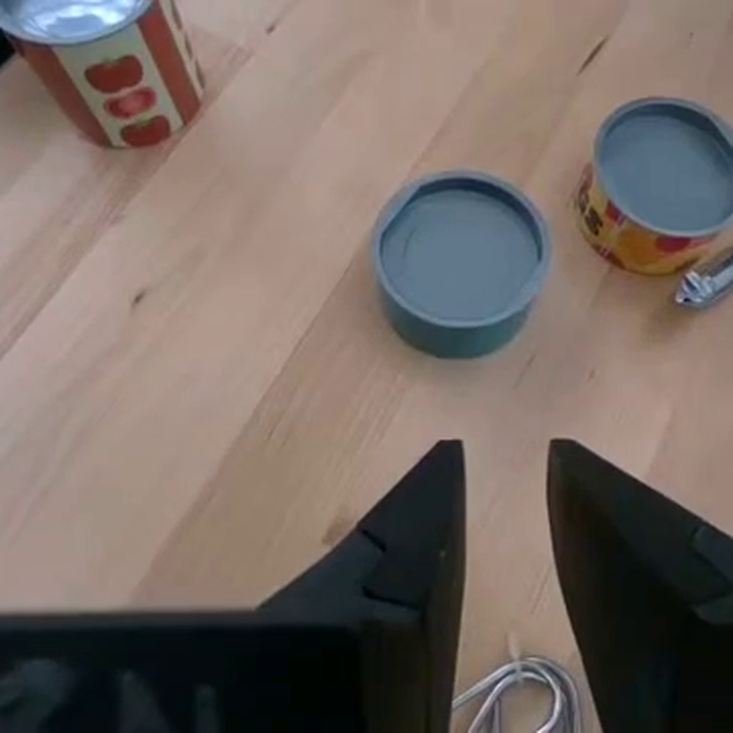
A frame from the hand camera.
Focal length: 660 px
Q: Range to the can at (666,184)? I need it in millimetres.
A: 258
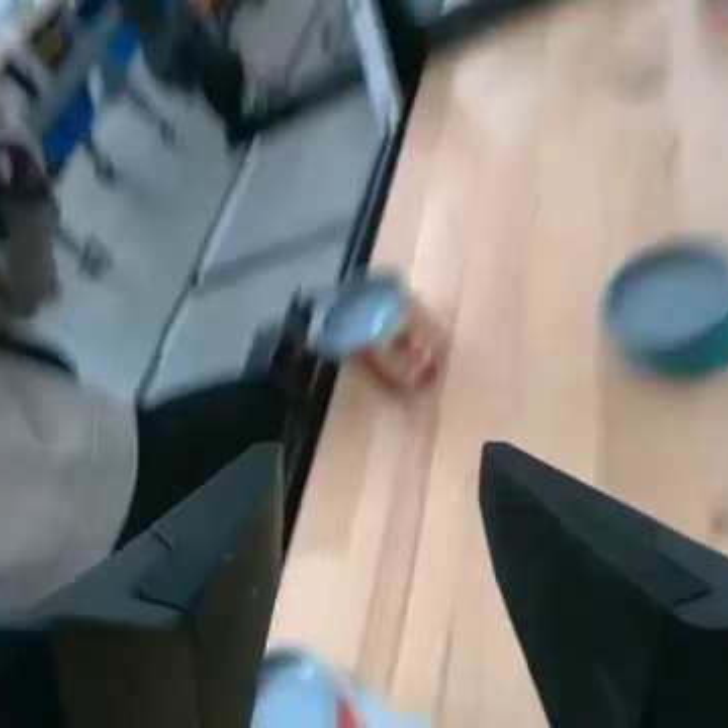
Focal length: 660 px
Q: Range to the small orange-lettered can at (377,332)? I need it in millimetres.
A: 389
